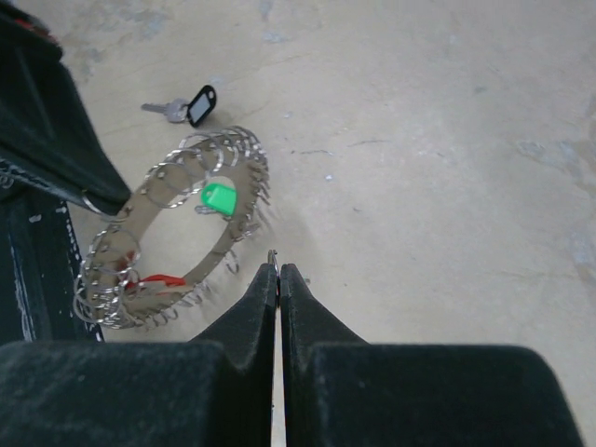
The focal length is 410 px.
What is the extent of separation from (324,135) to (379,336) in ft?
0.547

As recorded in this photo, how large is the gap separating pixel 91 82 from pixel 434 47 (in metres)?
0.337

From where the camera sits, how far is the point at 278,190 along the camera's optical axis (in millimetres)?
336

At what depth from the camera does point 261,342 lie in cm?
7.8

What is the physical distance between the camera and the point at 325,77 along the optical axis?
35.6cm

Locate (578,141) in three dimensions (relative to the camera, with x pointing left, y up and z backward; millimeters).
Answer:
(-203, 60, -298)

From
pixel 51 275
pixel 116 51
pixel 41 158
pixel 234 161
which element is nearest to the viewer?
pixel 41 158

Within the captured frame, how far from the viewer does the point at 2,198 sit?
382 millimetres

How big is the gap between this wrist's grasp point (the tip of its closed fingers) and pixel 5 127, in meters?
0.118

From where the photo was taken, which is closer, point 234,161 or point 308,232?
point 234,161

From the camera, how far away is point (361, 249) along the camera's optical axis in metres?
0.308

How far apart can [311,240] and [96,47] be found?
32.2cm

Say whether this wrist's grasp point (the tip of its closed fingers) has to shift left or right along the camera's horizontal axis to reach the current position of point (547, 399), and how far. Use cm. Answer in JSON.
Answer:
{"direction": "right", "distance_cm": 2.7}

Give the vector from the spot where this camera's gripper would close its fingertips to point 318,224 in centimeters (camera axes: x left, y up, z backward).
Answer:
(-2.3, 1.6, -17.1)

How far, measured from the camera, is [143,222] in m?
0.188

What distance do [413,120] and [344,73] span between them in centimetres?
7.6

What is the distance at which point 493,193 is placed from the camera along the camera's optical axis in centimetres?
30.0

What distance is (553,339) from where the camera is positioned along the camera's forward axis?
0.266 m

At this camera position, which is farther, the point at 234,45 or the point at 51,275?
the point at 234,45

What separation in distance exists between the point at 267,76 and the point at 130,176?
156 mm

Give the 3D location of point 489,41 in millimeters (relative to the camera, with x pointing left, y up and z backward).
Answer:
(-155, 148, -334)

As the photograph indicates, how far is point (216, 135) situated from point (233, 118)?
0.532ft

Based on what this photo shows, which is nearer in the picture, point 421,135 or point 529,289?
point 529,289

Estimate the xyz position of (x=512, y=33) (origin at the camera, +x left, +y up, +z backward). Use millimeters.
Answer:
(-172, 153, -331)

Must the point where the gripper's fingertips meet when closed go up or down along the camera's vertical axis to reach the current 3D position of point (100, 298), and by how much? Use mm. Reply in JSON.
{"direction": "down", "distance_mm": 19}

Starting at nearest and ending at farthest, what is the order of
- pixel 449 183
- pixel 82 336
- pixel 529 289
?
pixel 529 289, pixel 449 183, pixel 82 336

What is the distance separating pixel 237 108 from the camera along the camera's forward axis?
1.202 feet
